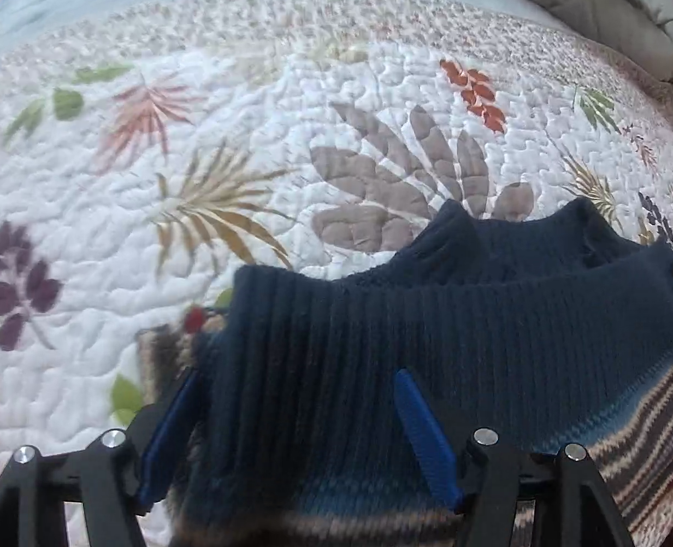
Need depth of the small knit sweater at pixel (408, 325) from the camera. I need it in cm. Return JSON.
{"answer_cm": 13.6}

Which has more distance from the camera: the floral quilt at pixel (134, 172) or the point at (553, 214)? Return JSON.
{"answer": "point at (553, 214)"}

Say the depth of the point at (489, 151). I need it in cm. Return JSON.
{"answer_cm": 22.7}

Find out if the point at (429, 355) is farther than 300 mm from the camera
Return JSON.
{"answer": false}

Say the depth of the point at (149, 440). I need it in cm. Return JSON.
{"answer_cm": 6.6}

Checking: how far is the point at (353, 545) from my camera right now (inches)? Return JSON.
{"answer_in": 4.0}

